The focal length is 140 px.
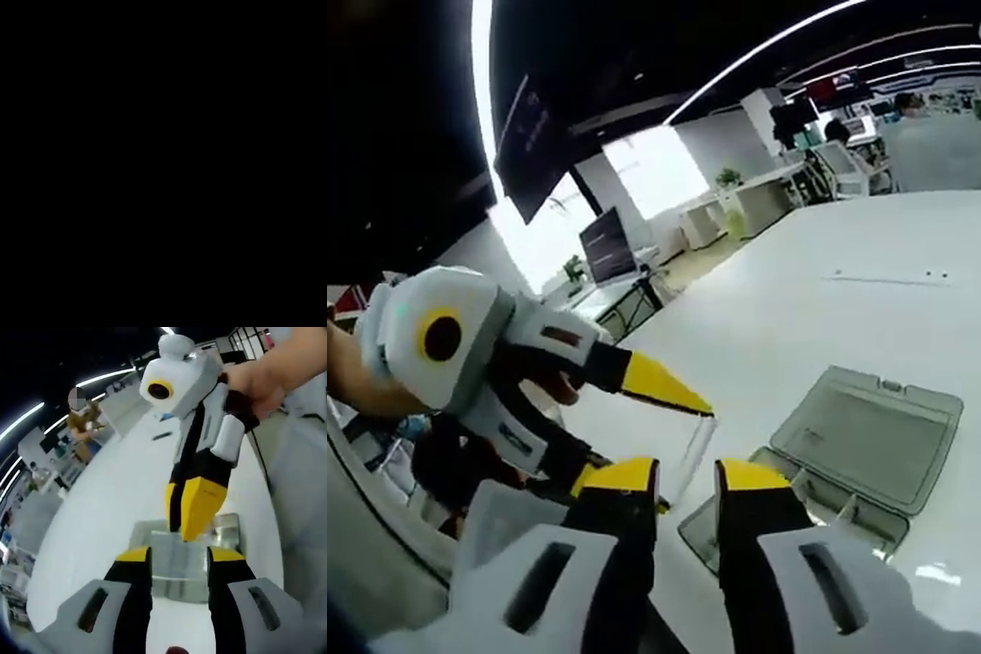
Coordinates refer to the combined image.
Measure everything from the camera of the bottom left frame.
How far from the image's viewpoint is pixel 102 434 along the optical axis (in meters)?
1.341

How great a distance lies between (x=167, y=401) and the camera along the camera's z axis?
0.417ft

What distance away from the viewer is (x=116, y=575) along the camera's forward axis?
6.7cm

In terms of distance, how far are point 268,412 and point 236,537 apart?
0.627 ft

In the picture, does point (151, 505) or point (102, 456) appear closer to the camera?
point (151, 505)

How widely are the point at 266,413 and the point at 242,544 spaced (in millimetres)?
228

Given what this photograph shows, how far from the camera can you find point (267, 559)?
18.7 centimetres

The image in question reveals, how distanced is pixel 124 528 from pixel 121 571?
1.191 feet

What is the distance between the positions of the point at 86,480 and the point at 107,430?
0.732 metres

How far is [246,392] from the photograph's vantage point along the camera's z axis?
0.100 metres

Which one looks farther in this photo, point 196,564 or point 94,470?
point 94,470

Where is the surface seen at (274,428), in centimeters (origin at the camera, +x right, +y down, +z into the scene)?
(162.1, -92.3, 152.7)

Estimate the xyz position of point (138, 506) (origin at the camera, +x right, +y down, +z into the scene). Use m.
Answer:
(-0.078, 0.050, 0.448)

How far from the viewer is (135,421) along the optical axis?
1278 millimetres

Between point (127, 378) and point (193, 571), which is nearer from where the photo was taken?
point (193, 571)

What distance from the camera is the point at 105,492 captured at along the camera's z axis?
0.624 m

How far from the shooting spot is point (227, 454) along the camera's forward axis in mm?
92
